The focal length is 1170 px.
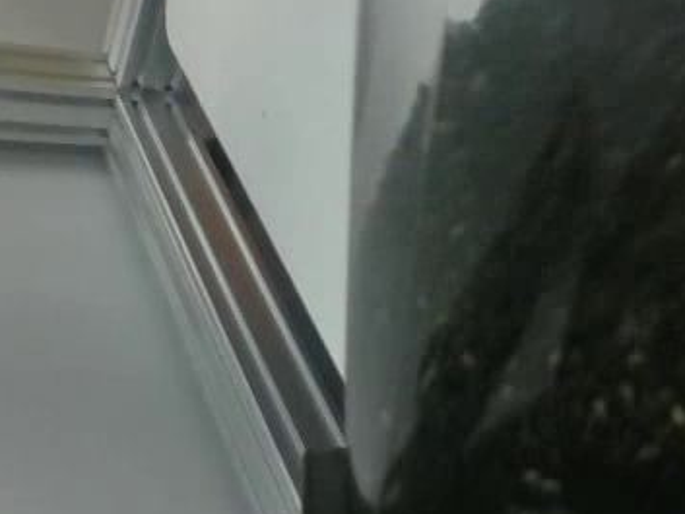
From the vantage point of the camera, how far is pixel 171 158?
2.952 feet

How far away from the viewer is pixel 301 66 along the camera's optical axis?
599mm

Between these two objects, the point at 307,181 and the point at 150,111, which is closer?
the point at 307,181

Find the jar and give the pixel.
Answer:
[635,216]

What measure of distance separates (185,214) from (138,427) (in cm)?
18.6

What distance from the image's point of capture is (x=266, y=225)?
637 mm

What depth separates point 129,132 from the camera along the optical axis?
0.919 m

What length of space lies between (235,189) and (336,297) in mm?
349

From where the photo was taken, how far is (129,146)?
917 millimetres

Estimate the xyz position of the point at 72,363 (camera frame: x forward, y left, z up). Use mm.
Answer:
(759, 175, -70)

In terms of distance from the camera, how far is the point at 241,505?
0.715m

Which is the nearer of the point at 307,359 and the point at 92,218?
the point at 307,359

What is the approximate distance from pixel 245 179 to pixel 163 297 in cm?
20.8

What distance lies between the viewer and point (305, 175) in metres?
0.596

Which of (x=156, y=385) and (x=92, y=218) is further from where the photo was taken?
(x=92, y=218)

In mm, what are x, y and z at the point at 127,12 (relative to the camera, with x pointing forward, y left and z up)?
(913, 166, 189)

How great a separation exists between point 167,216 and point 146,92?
140 mm

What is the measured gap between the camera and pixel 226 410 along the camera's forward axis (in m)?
0.750
